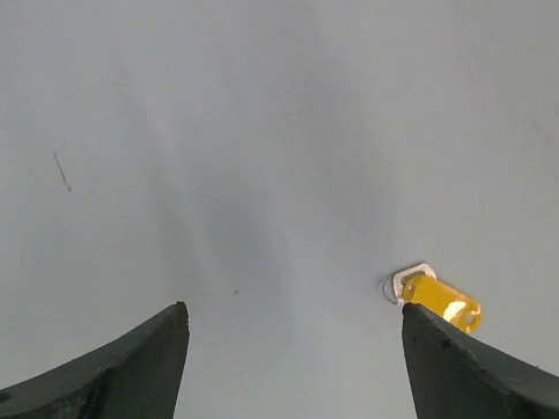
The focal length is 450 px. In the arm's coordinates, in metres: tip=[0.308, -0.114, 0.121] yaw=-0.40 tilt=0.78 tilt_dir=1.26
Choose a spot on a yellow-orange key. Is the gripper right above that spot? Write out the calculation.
Yellow-orange key: pixel (427, 291)
Where the gripper would land: (312, 273)
Gap right in the image ~ 0.064 m
Gap up in the image ~ -0.010 m
Image right, in the arm's axes = (cos(yaw), sin(yaw)) = (cos(-0.40), sin(-0.40)) = (0.921, -0.389)
Image up, in the arm's axes = (-sin(yaw), cos(yaw)) = (0.389, 0.921)
Move = gap right * image right + gap up * image up = 0.064 * (0.921, -0.389) + (-0.010) * (0.389, 0.921) = (0.055, -0.034) m
Goal = tip + move = (0.308, -0.114) + (0.055, -0.034) = (0.363, -0.148) m
Length of the move = sqrt(0.055**2 + (-0.034)**2) = 0.065 m
Lined up (within 0.02 m)? 0.065 >= 0.02, so no
